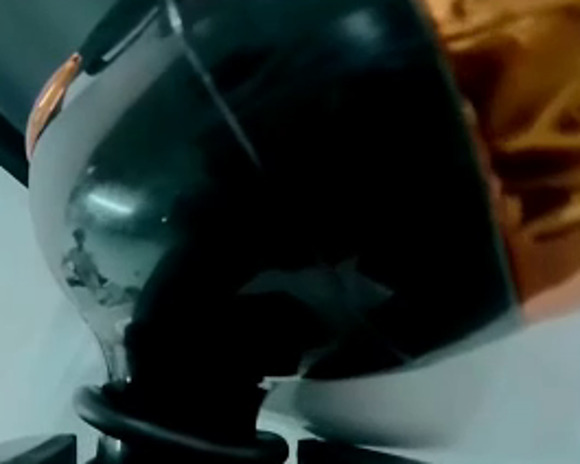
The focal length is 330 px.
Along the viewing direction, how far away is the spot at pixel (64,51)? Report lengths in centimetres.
25.5 cm.
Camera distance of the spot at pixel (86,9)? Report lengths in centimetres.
22.5 cm.
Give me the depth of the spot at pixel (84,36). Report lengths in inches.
9.5 in.
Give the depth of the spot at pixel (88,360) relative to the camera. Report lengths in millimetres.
384 mm.
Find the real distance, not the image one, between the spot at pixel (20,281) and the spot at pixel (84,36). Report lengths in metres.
0.304 m.
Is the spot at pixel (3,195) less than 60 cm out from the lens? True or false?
True.
